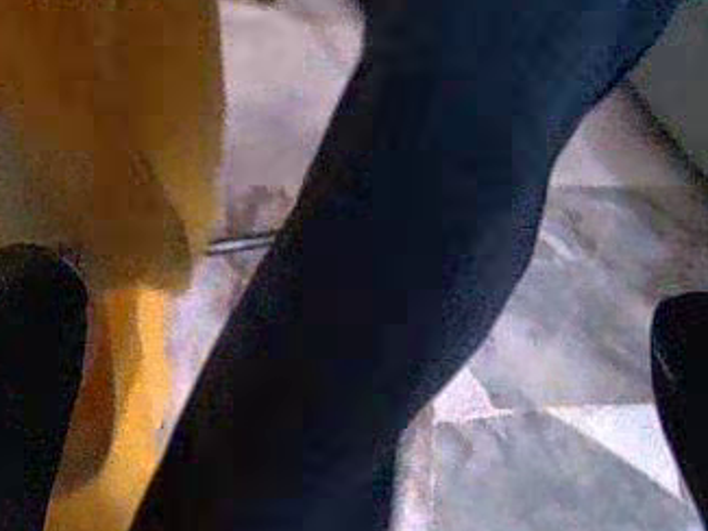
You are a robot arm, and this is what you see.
Is it the point at 491,516 or the point at 49,377 that's closer to the camera? Format: JSON
=> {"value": "point at 49,377"}
How far is the point at 506,373 from me, looking through this camera? Use centimetres. Format: JSON
=> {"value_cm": 92.8}
What's the camera depth reading for the point at 580,486? Use centimetres. Format: JSON
=> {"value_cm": 86.7}
Tell me the distance from the viewpoint to the point at 615,357. Use centimetres. Format: JSON
=> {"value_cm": 96.2}
